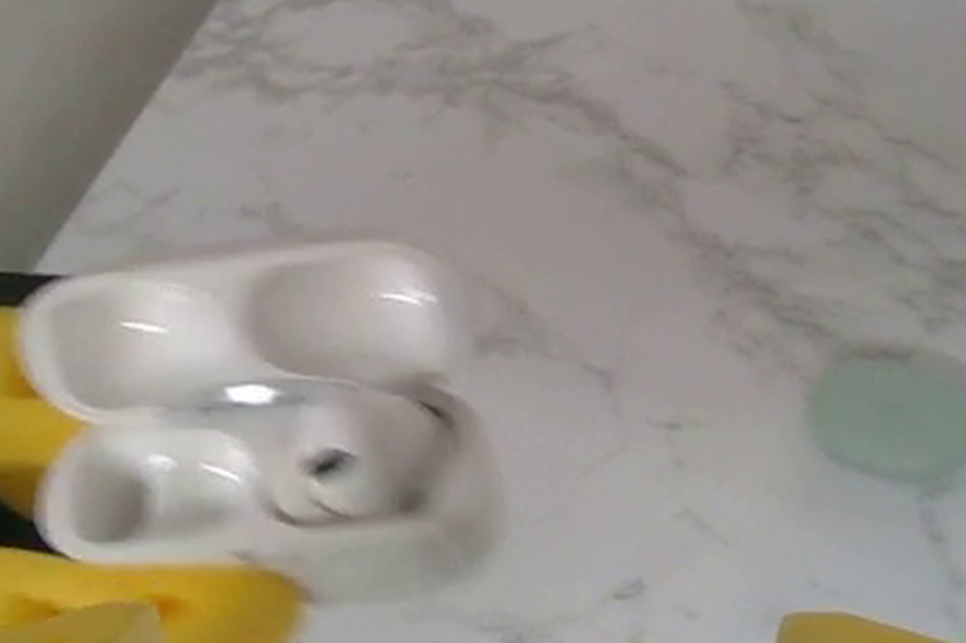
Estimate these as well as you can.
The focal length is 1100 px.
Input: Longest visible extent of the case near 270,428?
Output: 5.7 cm, roughly.
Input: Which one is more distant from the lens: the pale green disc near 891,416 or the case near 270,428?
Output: The pale green disc, it's more distant.
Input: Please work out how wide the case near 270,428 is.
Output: Something like 4.0 cm.
